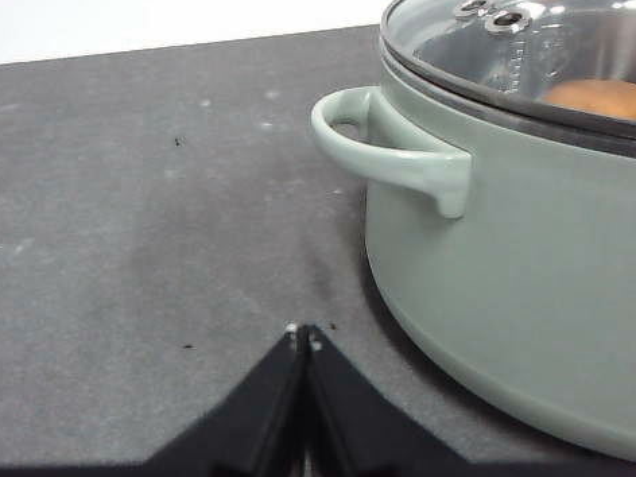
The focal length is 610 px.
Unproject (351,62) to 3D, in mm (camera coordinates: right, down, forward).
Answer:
(35, -188, 649)

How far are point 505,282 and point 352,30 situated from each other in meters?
0.61

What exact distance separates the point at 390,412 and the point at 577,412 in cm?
14.4

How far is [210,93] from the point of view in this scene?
1.940 ft

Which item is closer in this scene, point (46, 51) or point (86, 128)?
point (86, 128)

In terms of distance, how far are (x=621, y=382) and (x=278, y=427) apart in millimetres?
147

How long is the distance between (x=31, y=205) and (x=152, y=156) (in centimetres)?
9.9

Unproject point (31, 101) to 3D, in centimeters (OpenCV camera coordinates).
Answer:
(-27.9, -13.4, 59.0)

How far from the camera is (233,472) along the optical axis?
0.217 feet

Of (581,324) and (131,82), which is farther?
(131,82)

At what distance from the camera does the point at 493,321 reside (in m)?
0.22

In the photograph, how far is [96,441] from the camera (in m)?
0.26

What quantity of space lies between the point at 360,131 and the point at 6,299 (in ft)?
0.72

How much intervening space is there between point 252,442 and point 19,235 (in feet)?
1.17

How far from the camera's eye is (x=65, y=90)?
61.2 cm

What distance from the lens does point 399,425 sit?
0.293ft

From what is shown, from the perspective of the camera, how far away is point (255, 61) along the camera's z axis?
26.34 inches

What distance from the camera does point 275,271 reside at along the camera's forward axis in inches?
13.75

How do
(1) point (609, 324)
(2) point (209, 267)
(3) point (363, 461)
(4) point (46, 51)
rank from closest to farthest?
(3) point (363, 461) < (1) point (609, 324) < (2) point (209, 267) < (4) point (46, 51)

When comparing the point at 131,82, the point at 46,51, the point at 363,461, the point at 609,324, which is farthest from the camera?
the point at 46,51

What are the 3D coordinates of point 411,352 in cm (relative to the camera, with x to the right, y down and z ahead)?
(4.4, 5.4, 29.2)

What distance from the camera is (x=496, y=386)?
229 mm

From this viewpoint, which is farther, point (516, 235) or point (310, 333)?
point (516, 235)
